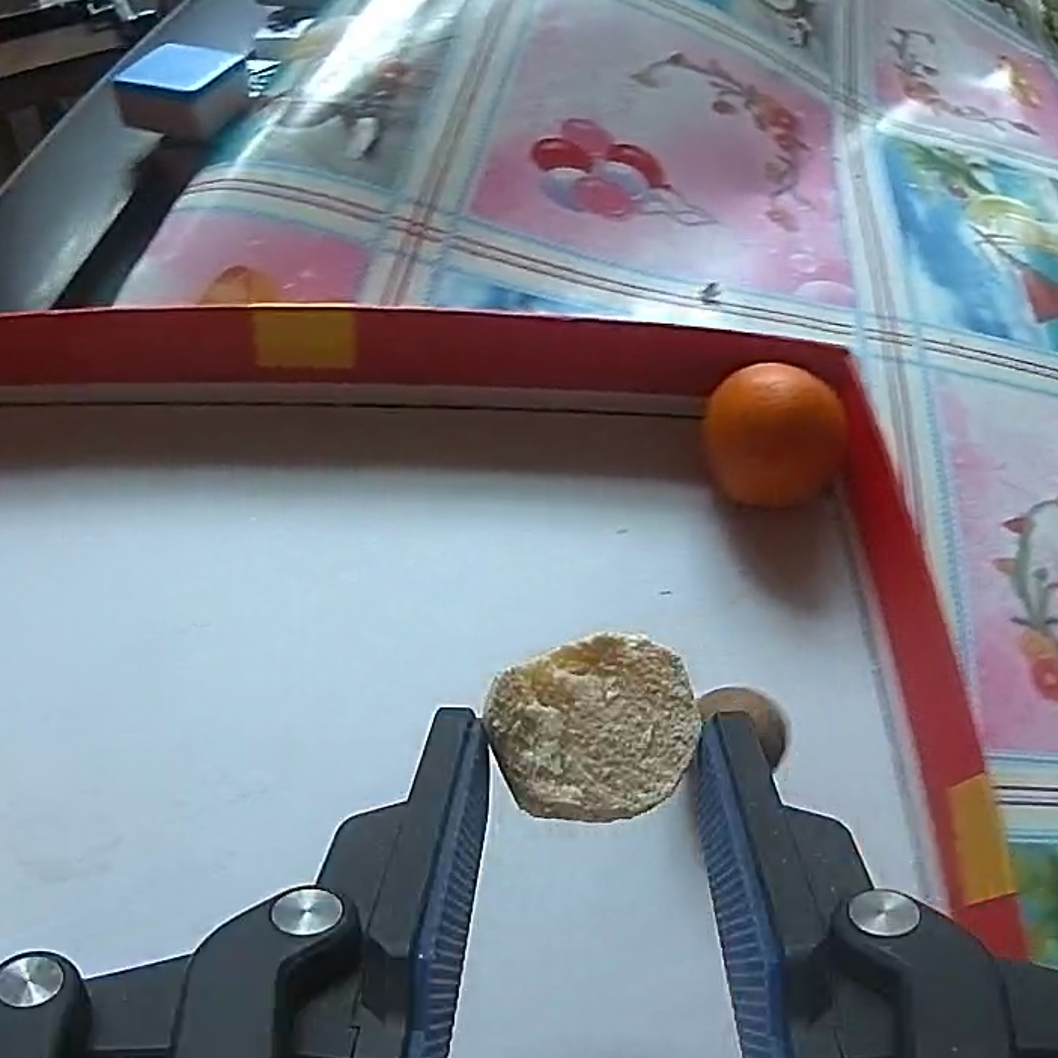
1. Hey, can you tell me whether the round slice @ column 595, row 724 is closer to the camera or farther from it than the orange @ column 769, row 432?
closer
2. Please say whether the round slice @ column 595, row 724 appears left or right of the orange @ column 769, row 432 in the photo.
left
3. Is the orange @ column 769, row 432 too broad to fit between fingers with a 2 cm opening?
yes
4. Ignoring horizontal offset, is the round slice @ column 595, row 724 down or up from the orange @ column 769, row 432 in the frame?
down
